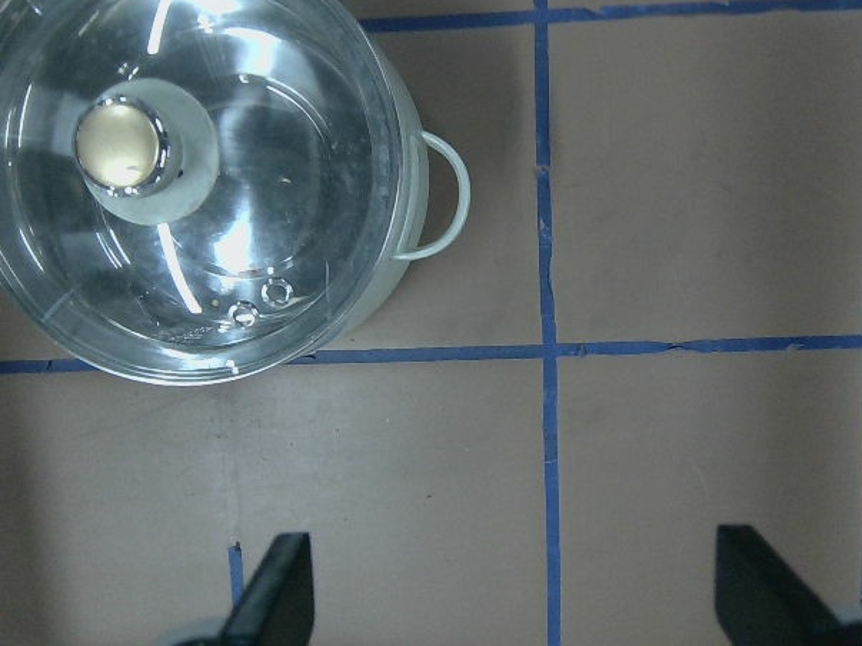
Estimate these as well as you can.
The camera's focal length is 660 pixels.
fingertips—the lid distance?
That's about 24.5 cm.

